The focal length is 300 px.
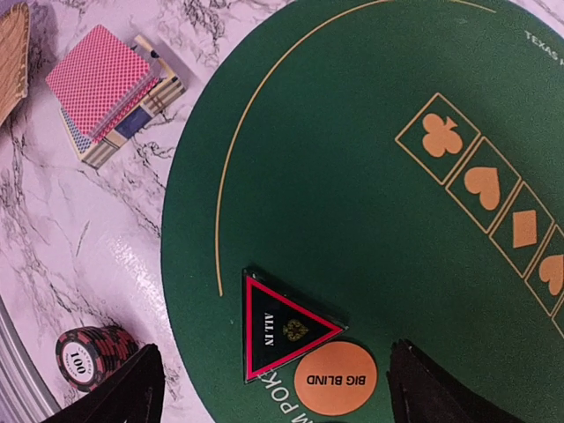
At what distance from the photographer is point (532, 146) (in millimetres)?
171

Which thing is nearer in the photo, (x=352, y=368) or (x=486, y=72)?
(x=352, y=368)

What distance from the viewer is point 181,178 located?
0.621 ft

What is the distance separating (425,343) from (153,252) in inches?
7.10

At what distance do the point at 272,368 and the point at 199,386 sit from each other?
5.2 centimetres

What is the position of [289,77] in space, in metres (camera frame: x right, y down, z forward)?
(0.010, -0.091, 0.195)

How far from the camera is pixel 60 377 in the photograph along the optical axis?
17.4 cm

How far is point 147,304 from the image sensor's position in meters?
0.179

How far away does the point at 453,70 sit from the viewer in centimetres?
18.6

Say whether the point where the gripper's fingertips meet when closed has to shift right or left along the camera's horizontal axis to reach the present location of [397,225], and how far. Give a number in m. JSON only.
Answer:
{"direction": "right", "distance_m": 0.072}

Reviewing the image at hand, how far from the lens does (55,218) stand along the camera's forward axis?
19.7cm

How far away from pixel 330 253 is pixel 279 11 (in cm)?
18.9

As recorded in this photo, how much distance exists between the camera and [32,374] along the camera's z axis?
0.579 ft

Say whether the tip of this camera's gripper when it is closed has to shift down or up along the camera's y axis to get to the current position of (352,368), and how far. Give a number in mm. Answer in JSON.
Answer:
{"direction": "down", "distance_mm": 42}

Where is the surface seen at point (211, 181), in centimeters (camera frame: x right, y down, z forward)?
(-4.0, -1.7, 18.7)

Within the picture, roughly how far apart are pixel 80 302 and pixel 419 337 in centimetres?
23.0

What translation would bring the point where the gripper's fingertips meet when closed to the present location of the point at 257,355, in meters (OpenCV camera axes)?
(-0.011, 0.030, 0.063)

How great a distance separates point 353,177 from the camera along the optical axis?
7.06 inches

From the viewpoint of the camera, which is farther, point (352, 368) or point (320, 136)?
point (320, 136)

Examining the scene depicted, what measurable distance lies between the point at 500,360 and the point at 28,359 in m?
0.368

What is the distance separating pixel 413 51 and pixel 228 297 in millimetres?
217

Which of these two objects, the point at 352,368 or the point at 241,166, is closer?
the point at 352,368

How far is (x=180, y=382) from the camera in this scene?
168mm

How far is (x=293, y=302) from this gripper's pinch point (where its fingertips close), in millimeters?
67

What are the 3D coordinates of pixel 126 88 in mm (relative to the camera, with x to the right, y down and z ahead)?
(-95, -77, 168)
